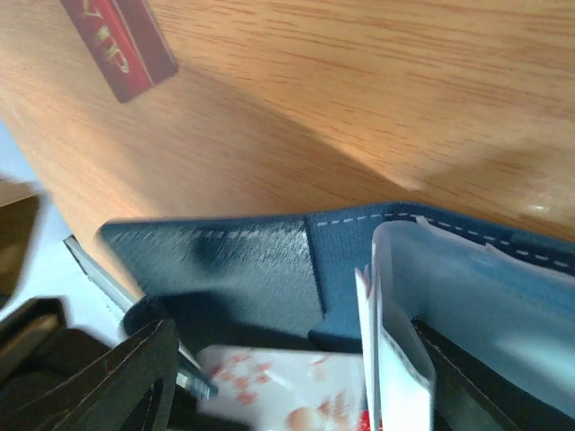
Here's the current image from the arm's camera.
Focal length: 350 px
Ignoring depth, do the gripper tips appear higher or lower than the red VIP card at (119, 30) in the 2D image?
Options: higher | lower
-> lower
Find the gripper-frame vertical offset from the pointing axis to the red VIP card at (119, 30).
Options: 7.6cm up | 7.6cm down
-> 7.6cm up
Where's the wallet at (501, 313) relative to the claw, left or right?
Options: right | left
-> right
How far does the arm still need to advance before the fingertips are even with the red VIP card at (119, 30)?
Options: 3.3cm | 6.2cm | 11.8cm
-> 6.2cm
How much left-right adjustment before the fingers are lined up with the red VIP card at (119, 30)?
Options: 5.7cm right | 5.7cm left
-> 5.7cm left
